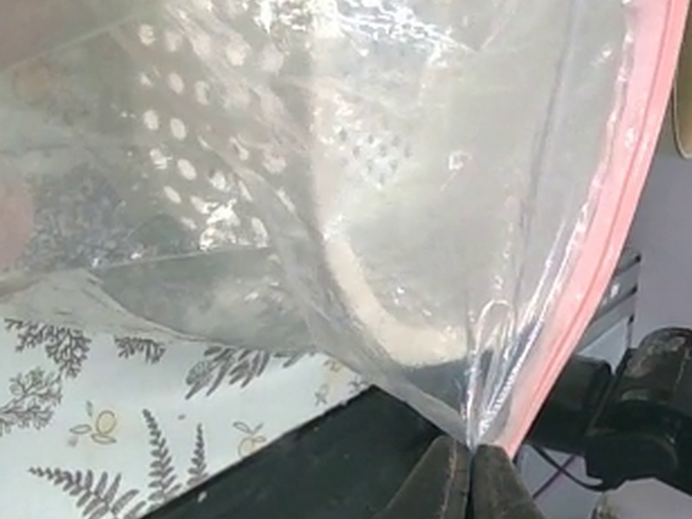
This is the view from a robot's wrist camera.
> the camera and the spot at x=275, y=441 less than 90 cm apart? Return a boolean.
true
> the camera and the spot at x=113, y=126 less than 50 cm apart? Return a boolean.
true
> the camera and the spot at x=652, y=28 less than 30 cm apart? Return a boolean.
true
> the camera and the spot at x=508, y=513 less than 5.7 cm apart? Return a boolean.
false
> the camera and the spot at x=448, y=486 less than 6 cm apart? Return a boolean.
false
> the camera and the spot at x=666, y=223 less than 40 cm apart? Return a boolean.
false
